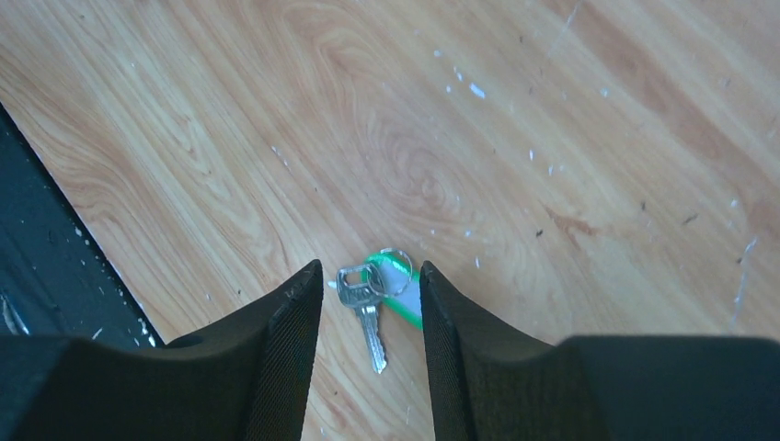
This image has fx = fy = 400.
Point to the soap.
Not in view
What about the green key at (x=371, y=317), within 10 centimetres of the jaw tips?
Yes
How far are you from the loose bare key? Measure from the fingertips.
Can't see any loose bare key
